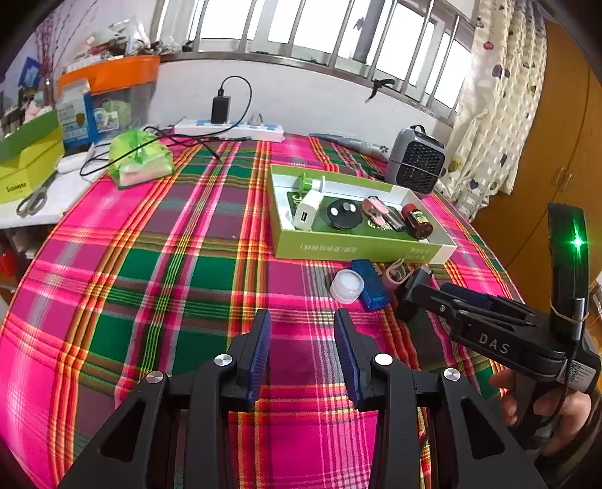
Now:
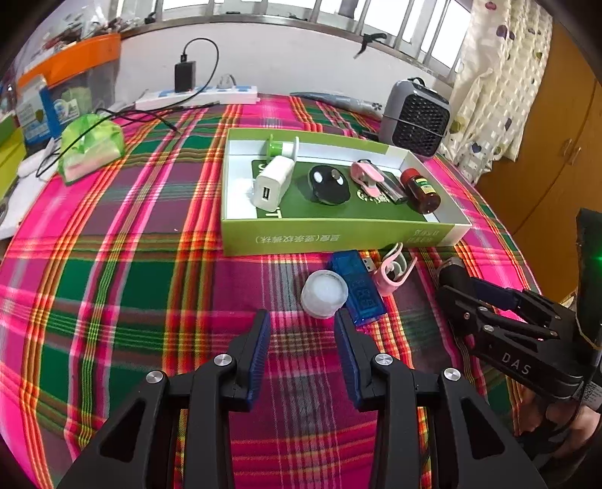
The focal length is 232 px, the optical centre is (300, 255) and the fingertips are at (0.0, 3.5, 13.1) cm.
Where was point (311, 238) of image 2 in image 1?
[338, 248]
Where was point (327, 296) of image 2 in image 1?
[350, 286]
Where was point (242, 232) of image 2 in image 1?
[292, 240]
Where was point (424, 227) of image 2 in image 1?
[417, 246]
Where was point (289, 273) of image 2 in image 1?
[321, 272]
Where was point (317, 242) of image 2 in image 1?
[341, 252]
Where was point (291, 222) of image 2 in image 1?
[325, 235]
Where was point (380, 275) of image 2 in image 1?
[385, 277]
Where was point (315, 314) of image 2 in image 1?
[341, 299]
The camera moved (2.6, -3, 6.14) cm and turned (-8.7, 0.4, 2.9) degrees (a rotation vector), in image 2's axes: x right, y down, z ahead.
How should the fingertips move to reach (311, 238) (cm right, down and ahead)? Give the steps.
Match in image 1: (338, 248)
Lens distortion: small
Without the rotation = (338, 248) rotated by (8.7, -0.4, -2.9) degrees = (336, 210)
Shift in y = 210 − 238 = -28 px
Pixels from centre = 210 − 255 = -45 px
Depth = (focal length × move down − pixels from centre × move ahead) / shift = (232 × (-3) − (-45) × 6.14) / (-28) = (-696 − (-276.3)) / (-28) = -419.7 / (-28) = 15.0 cm
Right of the camera = (x − centre x) × depth / focal length = (311 − 300) × 15.0 / 232 = 0.7 cm
Down from the camera = (y − centre y) × depth / focal length = (238 − 255) × 15.0 / 232 = -1.1 cm
From the fingertips = (right, down, depth) − fingertips = (0.7, -1.1, 15.0) − (0.0, 3.5, 13.1) = (0.7, -4.6, 1.9) cm
Between the fingers? no
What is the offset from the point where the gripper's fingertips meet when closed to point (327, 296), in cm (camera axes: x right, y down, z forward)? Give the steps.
Match in image 1: (350, 286)
Lens distortion: small
Without the rotation = (350, 286) rotated by (8.7, -0.4, -2.9) degrees = (349, 248)
Shift in y = 248 − 296 = -48 px
Pixels from centre = 248 − 255 = -7 px
Depth = (focal length × move down − pixels from centre × move ahead) / shift = (232 × (-3) − (-7) × 6.14) / (-48) = (-696 − (-42.98)) / (-48) = -653.02 / (-48) = 13.6 cm
Right of the camera = (x − centre x) × depth / focal length = (327 − 300) × 13.6 / 232 = 1.6 cm
Down from the camera = (y − centre y) × depth / focal length = (296 − 255) × 13.6 / 232 = 2.4 cm
From the fingertips = (right, down, depth) − fingertips = (1.6, 2.4, 13.6) − (0.0, 3.5, 13.1) = (1.6, -1.1, 0.5) cm
Between the fingers? maybe
